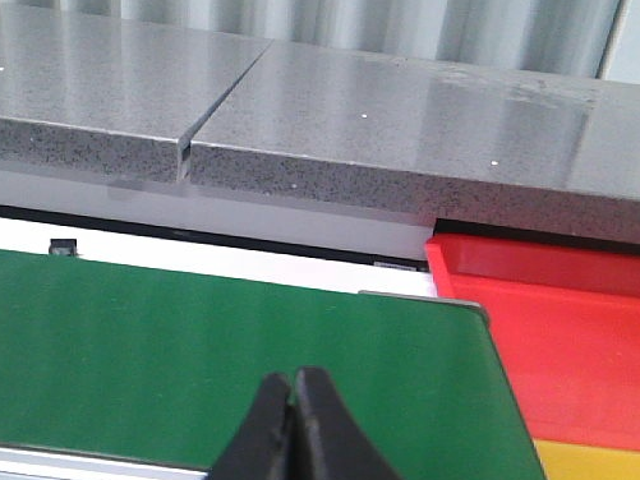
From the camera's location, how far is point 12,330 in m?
0.307

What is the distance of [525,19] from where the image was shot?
3.404 feet

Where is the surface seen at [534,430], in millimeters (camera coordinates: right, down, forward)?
(116, 103, 347)

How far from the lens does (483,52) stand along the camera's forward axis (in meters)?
1.079

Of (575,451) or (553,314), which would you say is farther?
(553,314)

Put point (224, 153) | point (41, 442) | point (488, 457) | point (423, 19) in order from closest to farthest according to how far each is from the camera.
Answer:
point (41, 442) < point (488, 457) < point (224, 153) < point (423, 19)

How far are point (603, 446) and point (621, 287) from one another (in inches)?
10.19

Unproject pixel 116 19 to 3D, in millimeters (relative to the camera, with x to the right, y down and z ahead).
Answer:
(-341, -369, 1052)

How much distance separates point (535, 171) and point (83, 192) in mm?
404

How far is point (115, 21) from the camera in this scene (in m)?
1.039

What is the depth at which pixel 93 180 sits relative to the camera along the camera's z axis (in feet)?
1.848

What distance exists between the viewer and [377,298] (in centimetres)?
37.8

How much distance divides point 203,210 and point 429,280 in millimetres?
212

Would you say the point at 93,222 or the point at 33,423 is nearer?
the point at 33,423

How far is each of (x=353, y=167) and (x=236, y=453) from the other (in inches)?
17.88

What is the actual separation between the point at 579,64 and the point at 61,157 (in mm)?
849

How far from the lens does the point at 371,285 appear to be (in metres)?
0.539

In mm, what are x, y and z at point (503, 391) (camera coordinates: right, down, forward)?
(91, 75, 316)

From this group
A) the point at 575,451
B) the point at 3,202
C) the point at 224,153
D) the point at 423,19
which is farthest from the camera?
the point at 423,19

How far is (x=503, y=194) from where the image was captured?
0.529 metres

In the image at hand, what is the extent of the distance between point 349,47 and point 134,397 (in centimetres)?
87.5

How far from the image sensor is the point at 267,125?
0.596m
